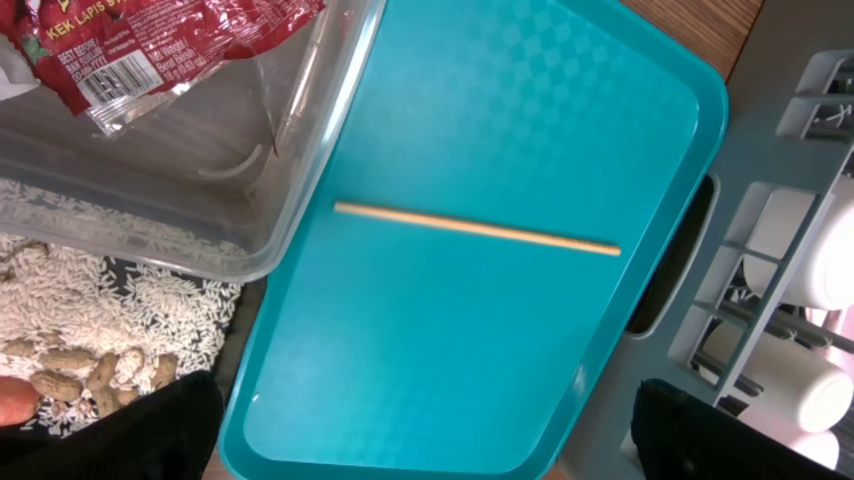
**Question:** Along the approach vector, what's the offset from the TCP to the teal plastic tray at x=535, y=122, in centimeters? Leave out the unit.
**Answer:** 24.8

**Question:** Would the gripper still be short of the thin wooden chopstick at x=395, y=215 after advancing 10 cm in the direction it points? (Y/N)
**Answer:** Y.

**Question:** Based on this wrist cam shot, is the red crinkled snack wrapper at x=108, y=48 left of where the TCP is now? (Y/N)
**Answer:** Y.

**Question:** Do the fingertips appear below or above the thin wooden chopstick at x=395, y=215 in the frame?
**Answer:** Below.

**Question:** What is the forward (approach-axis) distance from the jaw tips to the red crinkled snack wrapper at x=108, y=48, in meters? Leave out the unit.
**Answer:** 0.143

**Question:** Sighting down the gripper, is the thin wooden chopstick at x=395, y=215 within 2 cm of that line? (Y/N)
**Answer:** N.

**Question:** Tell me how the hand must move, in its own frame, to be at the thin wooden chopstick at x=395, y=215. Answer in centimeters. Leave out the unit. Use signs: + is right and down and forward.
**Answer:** -2.2, 4.4, 20.7

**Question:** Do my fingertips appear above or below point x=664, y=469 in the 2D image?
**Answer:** Above.

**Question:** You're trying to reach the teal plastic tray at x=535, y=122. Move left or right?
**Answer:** right

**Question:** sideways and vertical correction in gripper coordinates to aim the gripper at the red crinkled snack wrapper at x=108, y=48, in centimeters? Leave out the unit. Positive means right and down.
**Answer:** -14.5, -6.5

